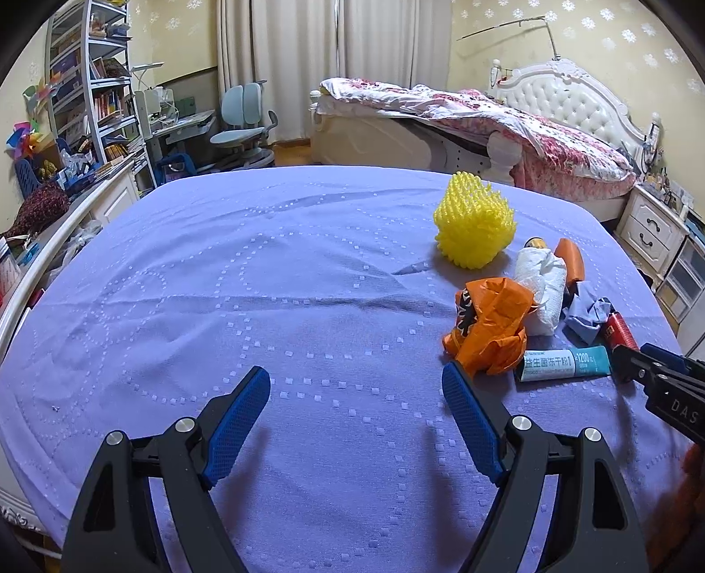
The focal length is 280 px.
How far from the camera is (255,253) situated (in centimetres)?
22.1

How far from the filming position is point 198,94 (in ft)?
5.934

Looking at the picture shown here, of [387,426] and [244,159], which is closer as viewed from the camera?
[387,426]

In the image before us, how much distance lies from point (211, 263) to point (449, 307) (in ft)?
0.624

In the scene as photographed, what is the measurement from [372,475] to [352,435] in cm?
2.2

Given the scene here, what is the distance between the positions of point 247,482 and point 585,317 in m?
0.235

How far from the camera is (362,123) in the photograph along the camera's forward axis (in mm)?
1209

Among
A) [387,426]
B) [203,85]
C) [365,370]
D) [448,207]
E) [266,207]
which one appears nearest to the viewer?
[387,426]

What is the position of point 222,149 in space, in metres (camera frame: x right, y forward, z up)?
(-1.242, 2.191, 1.326)

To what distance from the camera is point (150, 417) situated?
0.368ft

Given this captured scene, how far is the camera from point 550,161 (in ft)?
1.866

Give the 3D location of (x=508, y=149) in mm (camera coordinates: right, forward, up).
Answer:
(368, 519, 329)

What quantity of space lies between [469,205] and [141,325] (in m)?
0.259

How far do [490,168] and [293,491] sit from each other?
742 millimetres

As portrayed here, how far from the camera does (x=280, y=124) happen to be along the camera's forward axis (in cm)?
232.6

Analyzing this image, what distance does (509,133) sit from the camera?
0.479 meters

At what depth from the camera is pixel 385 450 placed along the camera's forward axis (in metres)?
0.111

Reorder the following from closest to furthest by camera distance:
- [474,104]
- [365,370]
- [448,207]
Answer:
[365,370] → [448,207] → [474,104]

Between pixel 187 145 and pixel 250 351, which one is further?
pixel 187 145

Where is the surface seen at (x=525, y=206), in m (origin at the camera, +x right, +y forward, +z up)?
(0.227, 0.299, 0.107)

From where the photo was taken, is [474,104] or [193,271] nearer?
[193,271]

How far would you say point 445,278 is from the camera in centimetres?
19.6

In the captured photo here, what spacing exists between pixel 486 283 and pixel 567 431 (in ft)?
0.337
